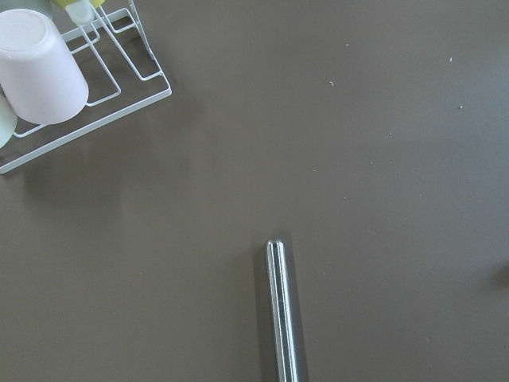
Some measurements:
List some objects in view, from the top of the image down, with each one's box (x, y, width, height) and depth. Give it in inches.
- white wire rack: [0, 0, 172, 174], 19.2 in
- white cup: [0, 9, 88, 115], 12.8 in
- white cup: [0, 95, 17, 52], 14.2 in
- silver metal rod: [266, 240, 34, 142], 15.6 in

